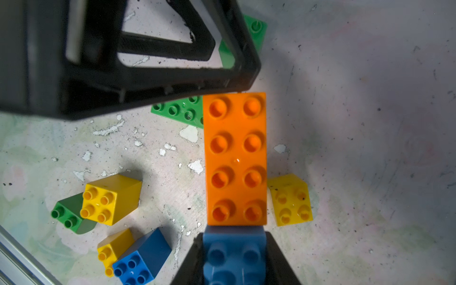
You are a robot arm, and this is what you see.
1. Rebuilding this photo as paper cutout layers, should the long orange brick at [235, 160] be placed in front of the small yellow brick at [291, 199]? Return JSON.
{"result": "yes"}
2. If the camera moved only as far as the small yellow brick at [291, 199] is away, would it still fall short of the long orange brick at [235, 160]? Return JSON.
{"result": "no"}
